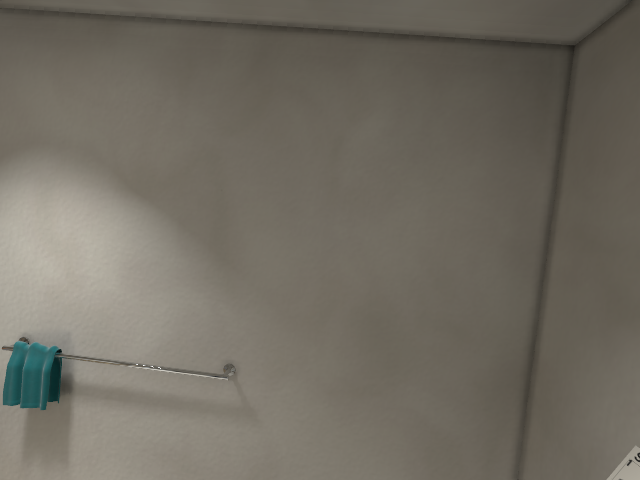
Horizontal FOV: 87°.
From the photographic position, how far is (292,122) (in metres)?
1.253

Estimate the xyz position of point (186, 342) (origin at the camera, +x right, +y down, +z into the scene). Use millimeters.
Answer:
(-524, 402, 1312)

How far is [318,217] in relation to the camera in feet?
4.134

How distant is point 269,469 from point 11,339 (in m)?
1.169

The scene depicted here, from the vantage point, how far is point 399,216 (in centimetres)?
124.0

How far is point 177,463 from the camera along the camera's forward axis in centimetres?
133.3

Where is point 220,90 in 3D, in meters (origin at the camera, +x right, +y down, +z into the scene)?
(-0.377, -0.566, 1.267)

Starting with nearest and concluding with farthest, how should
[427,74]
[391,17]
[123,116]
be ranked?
[391,17] → [427,74] → [123,116]

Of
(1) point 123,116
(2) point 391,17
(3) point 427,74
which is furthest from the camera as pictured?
(1) point 123,116

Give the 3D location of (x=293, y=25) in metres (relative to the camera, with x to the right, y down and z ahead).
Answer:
(-0.098, -0.790, 1.231)

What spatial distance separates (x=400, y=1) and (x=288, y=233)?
842mm

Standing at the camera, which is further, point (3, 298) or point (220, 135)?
point (3, 298)

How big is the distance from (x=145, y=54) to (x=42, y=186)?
66.2 centimetres

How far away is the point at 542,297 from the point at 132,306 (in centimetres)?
155.1

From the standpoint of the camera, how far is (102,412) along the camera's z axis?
4.418 ft

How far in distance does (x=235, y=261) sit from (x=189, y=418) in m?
0.653

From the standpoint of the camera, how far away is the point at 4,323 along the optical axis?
1361mm

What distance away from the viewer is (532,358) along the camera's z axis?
4.025 ft

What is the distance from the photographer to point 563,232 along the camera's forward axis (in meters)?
1.133

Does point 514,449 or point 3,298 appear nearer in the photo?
point 514,449

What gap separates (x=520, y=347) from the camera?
1.228 metres

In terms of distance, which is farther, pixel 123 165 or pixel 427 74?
pixel 123 165

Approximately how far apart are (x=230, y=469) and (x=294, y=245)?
0.923 metres
